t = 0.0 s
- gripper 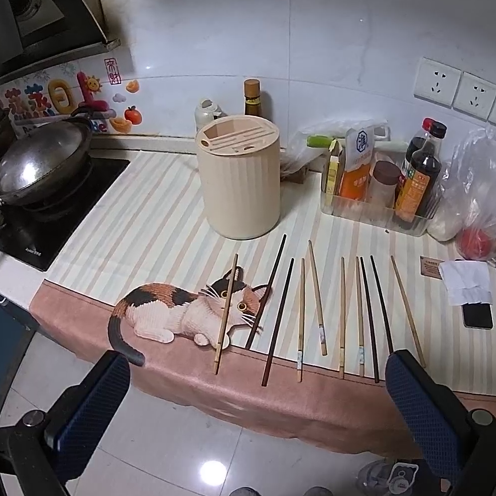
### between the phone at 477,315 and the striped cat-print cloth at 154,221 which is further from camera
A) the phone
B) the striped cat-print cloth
B) the striped cat-print cloth

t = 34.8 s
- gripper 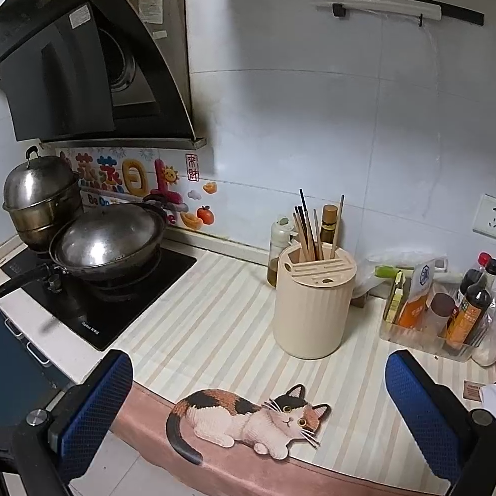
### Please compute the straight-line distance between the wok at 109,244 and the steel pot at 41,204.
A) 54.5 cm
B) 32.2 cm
B) 32.2 cm

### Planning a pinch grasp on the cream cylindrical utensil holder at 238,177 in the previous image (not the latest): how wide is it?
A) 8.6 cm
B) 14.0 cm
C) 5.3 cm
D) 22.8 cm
B) 14.0 cm

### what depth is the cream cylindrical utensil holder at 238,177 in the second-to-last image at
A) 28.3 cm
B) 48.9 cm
B) 48.9 cm

